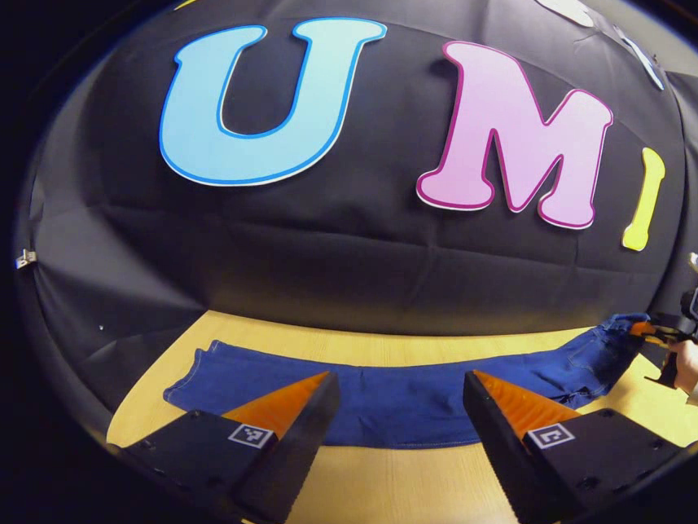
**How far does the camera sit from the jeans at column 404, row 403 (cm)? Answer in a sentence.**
The jeans at column 404, row 403 sits 35.5 cm from the camera.

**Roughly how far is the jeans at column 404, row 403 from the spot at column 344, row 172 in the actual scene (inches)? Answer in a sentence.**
A straight line from the jeans at column 404, row 403 to the spot at column 344, row 172 would be 15.8 in long.

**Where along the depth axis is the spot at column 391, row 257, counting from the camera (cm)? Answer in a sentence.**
The z-distance from the camera to the spot at column 391, row 257 is 39.6 cm.

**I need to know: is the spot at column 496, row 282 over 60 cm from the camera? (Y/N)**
N

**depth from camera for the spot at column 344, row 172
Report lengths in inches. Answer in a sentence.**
The range from the camera to the spot at column 344, row 172 is 12.8 in.

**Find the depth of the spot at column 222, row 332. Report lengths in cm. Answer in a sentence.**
Measured from the camera, the spot at column 222, row 332 is 50.4 cm away.

